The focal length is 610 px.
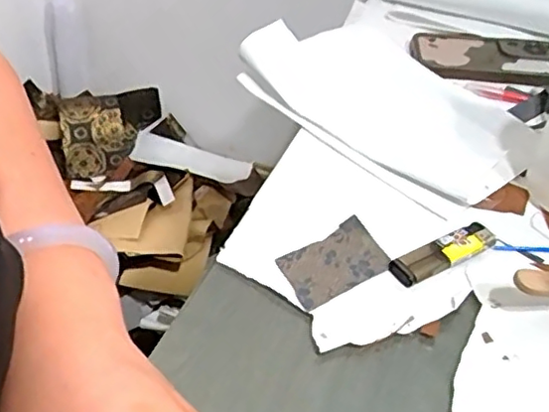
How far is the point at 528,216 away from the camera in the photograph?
45.2cm

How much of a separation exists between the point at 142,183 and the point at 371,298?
0.645 metres

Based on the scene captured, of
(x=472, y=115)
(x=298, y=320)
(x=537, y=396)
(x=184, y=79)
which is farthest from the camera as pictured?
(x=184, y=79)

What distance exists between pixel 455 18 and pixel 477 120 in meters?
0.244

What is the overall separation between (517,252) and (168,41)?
0.767m

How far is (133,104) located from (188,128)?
100mm

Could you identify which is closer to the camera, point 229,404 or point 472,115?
point 229,404

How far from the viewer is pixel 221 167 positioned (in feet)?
3.360

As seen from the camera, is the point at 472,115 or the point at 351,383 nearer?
the point at 351,383

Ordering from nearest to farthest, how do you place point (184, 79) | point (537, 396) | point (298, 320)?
point (537, 396) < point (298, 320) < point (184, 79)

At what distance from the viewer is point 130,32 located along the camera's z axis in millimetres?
1060

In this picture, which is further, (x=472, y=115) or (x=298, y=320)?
(x=472, y=115)

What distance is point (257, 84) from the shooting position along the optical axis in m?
0.570

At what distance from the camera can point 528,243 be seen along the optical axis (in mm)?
430

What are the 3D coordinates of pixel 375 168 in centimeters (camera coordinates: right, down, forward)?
(8.1, -3.0, 48.7)

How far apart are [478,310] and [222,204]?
2.059 ft

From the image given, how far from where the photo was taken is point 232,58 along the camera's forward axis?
0.979 meters

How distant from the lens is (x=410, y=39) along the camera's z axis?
2.250 ft

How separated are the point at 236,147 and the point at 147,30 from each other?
249 millimetres

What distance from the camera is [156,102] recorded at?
1.038 meters

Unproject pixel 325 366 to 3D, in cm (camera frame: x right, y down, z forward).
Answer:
(2.9, 9.3, 35.0)

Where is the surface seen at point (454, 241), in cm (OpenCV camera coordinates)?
(12.4, 2.5, 41.5)

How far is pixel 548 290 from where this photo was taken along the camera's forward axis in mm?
356
